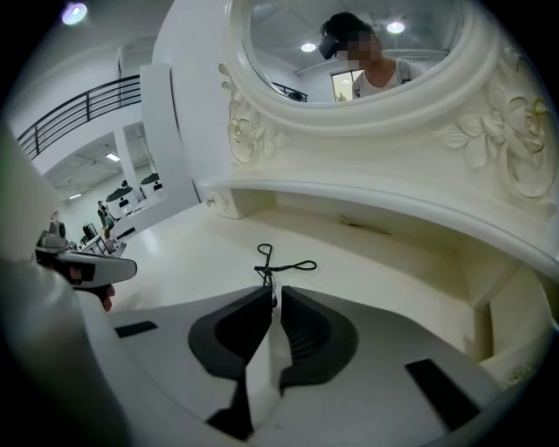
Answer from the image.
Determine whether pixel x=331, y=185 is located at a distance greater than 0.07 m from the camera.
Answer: yes
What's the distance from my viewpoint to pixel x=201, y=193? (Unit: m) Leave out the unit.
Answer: 1.030
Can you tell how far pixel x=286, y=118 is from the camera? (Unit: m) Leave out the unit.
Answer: 0.198
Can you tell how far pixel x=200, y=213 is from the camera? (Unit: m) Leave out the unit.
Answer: 0.368
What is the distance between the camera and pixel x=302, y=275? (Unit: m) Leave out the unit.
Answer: 0.138
